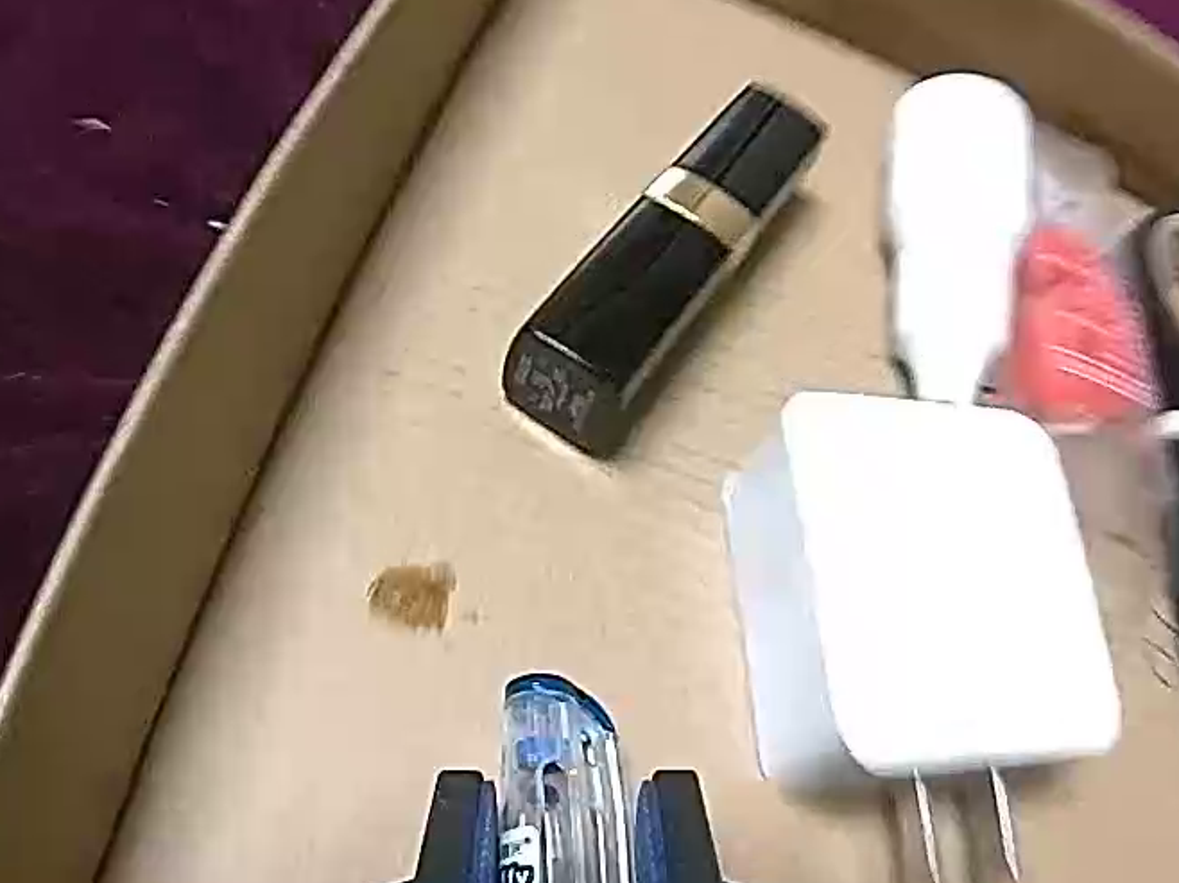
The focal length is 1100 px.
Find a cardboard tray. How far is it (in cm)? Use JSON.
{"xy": [264, 378], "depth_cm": 13.7}
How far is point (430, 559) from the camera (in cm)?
14.4
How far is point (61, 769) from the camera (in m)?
0.105
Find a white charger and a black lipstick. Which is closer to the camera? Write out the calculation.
White charger: pixel (918, 611), depth: about 13.1 cm
Black lipstick: pixel (667, 271), depth: about 15.1 cm
Comparison: 13.1 < 15.1
Closer: white charger
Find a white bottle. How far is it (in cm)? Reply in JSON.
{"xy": [954, 235], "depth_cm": 16.8}
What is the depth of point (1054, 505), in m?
0.146
